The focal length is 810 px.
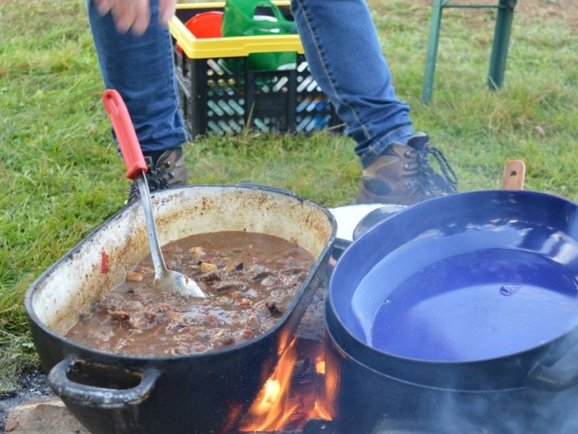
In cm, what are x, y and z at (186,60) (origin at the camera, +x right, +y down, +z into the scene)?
(-47, -72, 377)

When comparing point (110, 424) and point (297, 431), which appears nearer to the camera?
point (110, 424)

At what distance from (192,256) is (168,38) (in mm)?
838

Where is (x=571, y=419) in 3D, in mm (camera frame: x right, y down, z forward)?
(487, 348, 1371)

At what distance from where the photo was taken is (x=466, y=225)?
184 centimetres

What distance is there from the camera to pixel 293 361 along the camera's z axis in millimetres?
1866

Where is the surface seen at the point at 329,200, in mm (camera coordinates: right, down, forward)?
(160, -67, 3230)

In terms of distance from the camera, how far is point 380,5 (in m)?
6.28

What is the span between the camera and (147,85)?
2596mm

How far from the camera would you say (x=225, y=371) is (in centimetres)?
147

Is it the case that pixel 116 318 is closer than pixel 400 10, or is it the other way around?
pixel 116 318

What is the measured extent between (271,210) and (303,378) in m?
0.53

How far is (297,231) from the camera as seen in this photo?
7.22 ft

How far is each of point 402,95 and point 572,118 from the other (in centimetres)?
89

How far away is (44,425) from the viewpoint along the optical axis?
1727 millimetres

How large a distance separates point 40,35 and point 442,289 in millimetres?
4231

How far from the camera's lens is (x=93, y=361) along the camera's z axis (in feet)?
4.68

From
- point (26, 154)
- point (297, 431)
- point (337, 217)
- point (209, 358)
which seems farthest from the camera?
point (26, 154)

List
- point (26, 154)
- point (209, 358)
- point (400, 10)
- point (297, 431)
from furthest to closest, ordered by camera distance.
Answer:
point (400, 10) > point (26, 154) > point (297, 431) > point (209, 358)

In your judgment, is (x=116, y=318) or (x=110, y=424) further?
(x=116, y=318)

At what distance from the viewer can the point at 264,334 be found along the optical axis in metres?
1.50

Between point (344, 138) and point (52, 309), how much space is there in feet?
7.43

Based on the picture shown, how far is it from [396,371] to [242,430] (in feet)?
1.81
